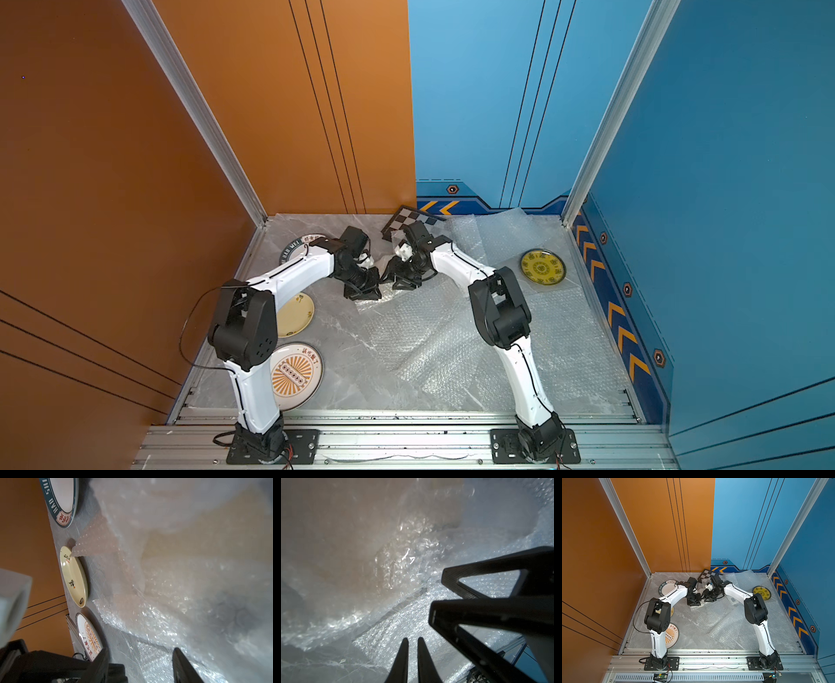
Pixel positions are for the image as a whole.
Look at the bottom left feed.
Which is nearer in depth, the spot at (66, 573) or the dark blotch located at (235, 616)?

It's the dark blotch located at (235, 616).

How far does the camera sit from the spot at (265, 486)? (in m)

Estimated at 0.076 m.

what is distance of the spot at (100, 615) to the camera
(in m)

Looks like 0.327 m.

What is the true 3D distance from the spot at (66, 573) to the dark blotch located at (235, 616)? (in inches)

I'd say 16.6 in.

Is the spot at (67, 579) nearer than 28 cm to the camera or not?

no

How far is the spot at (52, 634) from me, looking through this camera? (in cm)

It's about 63.3 cm away.

